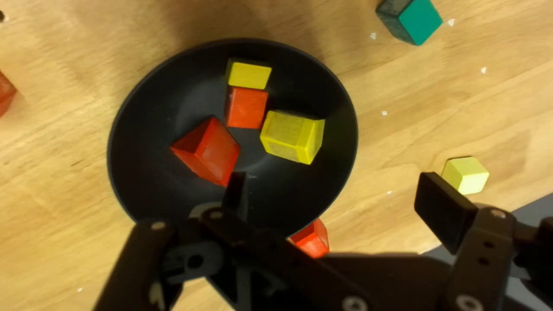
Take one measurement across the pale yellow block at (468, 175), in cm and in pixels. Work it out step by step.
Physical span ~ 5.0 cm
Endpoints: (449, 159), (483, 188)
Span in the image = sqrt((483 - 449)**2 + (188 - 159)**2) = 45 px
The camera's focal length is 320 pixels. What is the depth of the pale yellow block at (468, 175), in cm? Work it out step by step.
Depth = focal length * physical span / span in the image = 320 * 5.0 / 45 = 35.6 cm
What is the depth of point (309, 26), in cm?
24.7
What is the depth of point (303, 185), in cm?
27.1
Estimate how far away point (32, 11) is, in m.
0.20
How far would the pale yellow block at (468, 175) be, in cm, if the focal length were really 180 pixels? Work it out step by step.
Depth = focal length * physical span / span in the image = 180 * 5.0 / 45 = 20.0 cm
